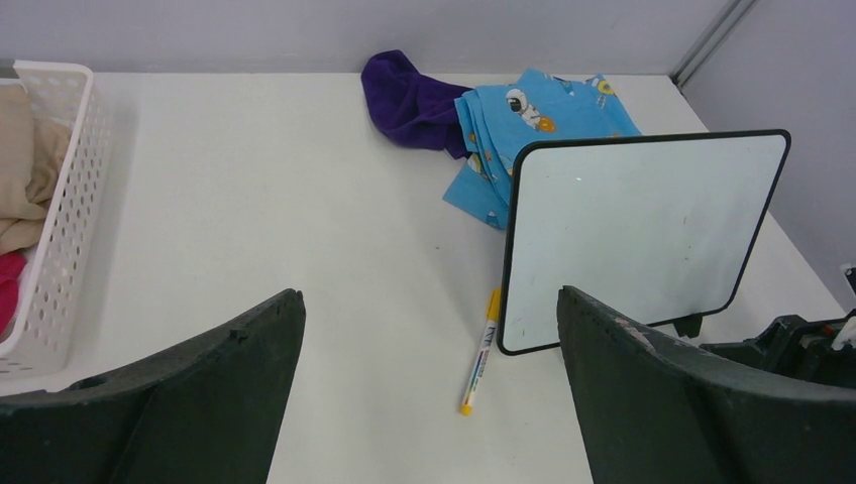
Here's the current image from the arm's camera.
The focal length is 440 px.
Operator: If this photo were mirrored left to right, would the whiteboard near 640,209 end up on the left half?
Robot: yes
Operator: Which vertical line of a 3x3 composition grid lies farther from the whiteboard near 640,209: right or left?
Robot: left
